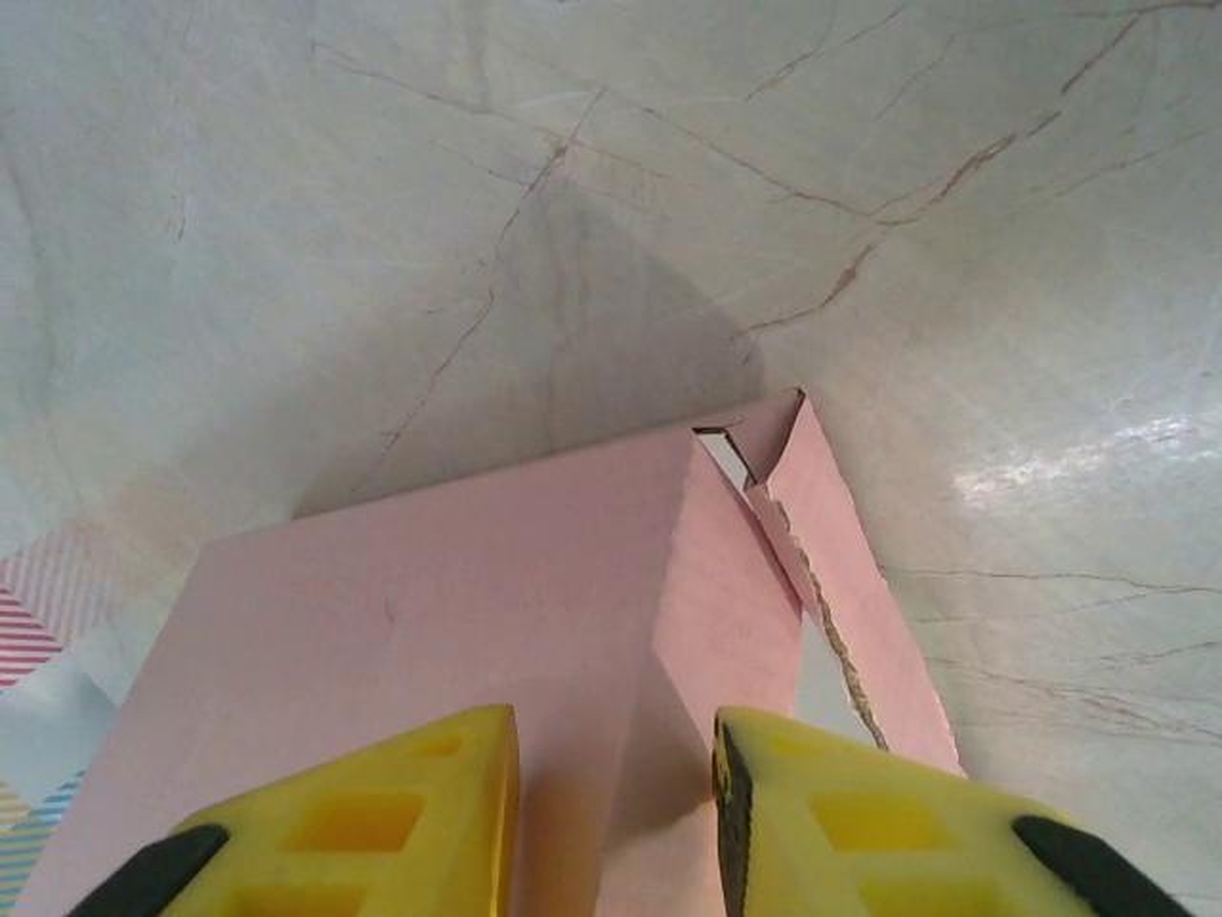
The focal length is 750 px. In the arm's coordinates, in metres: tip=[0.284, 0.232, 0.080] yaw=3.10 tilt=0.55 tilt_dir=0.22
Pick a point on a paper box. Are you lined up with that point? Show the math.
Paper box: pixel (617, 591)
Going straight down, the gripper lands at: (614, 744)
Offset right in the image ≈ -0.012 m
Offset up in the image ≈ 0.001 m
Image right, in the arm's axes = (cos(yaw), sin(yaw)) = (cos(3.10), sin(3.10)) = (-0.999, 0.042)
Image up, in the arm's axes = (-sin(yaw), cos(yaw)) = (-0.042, -0.999)
Move = offset right × image right + offset up × image up = -0.012 × (-0.999, 0.042) + 0.001 × (-0.042, -0.999) = (0.012, -0.002) m
New position = tip + move = (0.284, 0.232) + (0.012, -0.002) = (0.296, 0.230) m
Distance to move = √(0.012² + (-0.002)²) = 0.012 m
Lined up (within 0.02 m)? 0.012 < 0.02, so yes
